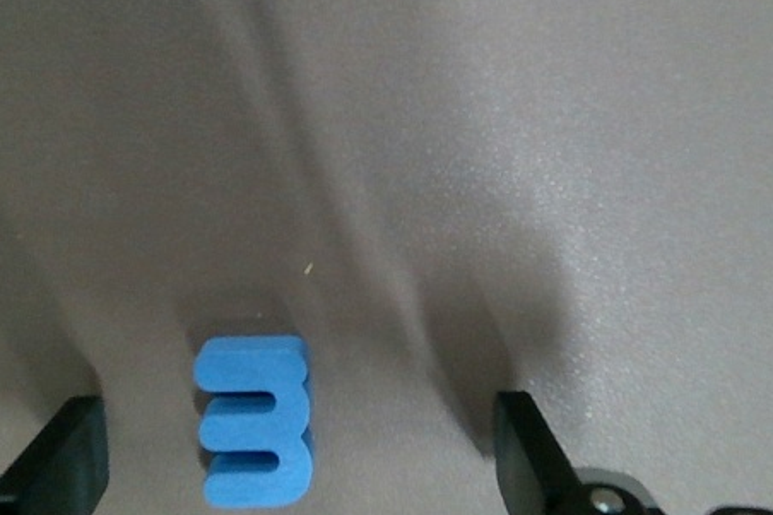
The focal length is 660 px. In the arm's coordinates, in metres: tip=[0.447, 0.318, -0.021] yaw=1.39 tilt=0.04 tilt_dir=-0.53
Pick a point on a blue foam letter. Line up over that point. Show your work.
Blue foam letter: at (253, 420)
Going straight down, the gripper lands at: (302, 402)
Offset right in the picture ≈ -0.009 m
Offset up in the picture ≈ 0.009 m (measured parallel to the ground, though from here the point appears below the landing spot)
Picture right, in the arm's axes = (cos(yaw), sin(yaw)) = (cos(1.39), sin(1.39)) = (0.180, 0.984)
Picture up, in the arm's axes = (-sin(yaw), cos(yaw)) = (-0.984, 0.180)
Move = offset right · picture right + offset up · picture up = -0.009 · (0.180, 0.984) + 0.009 · (-0.984, 0.180) = (-0.010, -0.007) m
Goal = tip + move = (0.447, 0.318) + (-0.010, -0.007) = (0.437, 0.311) m
Distance to move = √((-0.010)² + (-0.007)²) = 0.012 m
Already lined up (within 0.02 m)? 0.012 < 0.02, so yes
